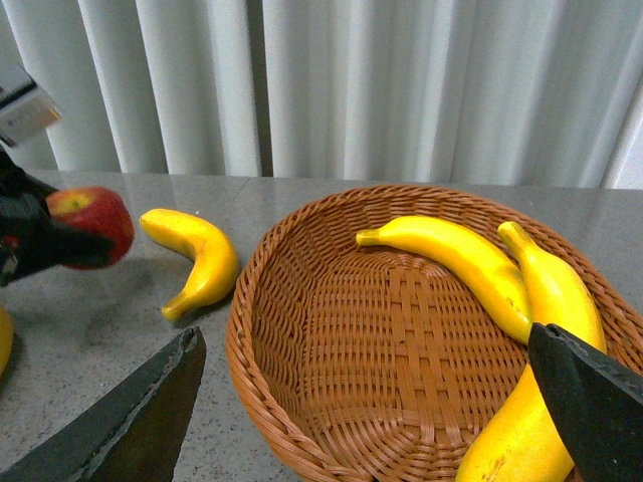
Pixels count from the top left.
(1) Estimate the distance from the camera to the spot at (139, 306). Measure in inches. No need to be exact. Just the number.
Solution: 14
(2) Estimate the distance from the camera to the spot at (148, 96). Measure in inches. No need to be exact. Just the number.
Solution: 24
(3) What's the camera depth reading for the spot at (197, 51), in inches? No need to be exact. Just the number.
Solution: 23
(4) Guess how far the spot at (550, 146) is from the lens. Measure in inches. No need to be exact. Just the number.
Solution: 24
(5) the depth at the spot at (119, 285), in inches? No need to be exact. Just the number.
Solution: 15
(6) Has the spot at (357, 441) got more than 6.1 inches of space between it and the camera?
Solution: yes
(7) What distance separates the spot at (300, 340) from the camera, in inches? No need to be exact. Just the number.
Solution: 12
